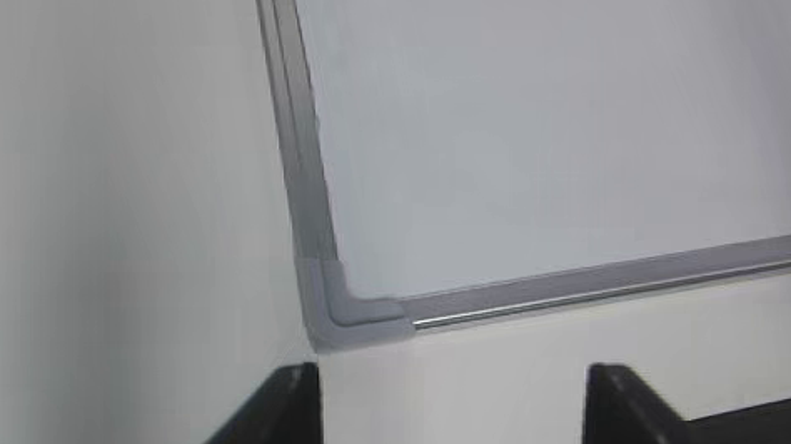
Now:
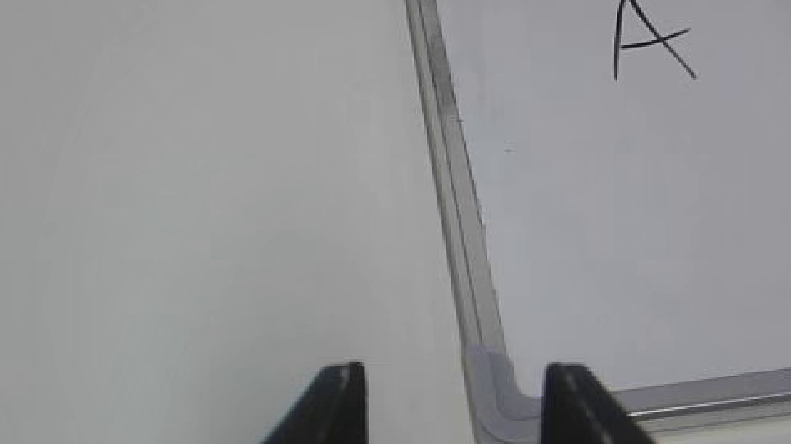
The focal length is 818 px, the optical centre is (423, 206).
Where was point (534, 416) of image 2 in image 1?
[363, 323]
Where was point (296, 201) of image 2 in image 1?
[111, 78]
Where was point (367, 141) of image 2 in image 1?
[189, 2]
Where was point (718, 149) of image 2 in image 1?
[555, 31]
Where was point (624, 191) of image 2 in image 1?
[461, 78]
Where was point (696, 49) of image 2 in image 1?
out of view
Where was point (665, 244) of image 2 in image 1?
[494, 141]
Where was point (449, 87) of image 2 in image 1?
out of view
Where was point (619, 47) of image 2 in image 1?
out of view
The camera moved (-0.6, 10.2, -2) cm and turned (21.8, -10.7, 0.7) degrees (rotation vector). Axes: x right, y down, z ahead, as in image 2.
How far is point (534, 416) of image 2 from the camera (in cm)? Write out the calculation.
In image 1: (363, 323)
Lens distortion: small
Without the rotation = (363, 323) rotated by (-21.8, 10.7, -0.7) degrees = (524, 679)
Parallax in y = 679 - 416 = 263 px
Pixels from centre = 679 - 206 = 473 px
Depth = (focal length * move down - pixels from centre * move ahead) / parallax = (818 * 10.2 - 473 * (-2)) / 263 = (8343.6 - (-946)) / 263 = 9289.6 / 263 = 35.3 cm
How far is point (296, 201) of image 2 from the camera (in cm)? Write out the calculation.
In image 1: (111, 78)
Lens distortion: small
Without the rotation = (111, 78) rotated by (-21.8, 10.7, -0.7) degrees = (275, 396)
Parallax in y = 396 - 201 = 195 px
Pixels from centre = 396 - 206 = 190 px
Depth = (focal length * move down - pixels from centre * move ahead) / parallax = (818 * 10.2 - 190 * (-2)) / 195 = (8343.6 - (-380)) / 195 = 8723.6 / 195 = 44.7 cm
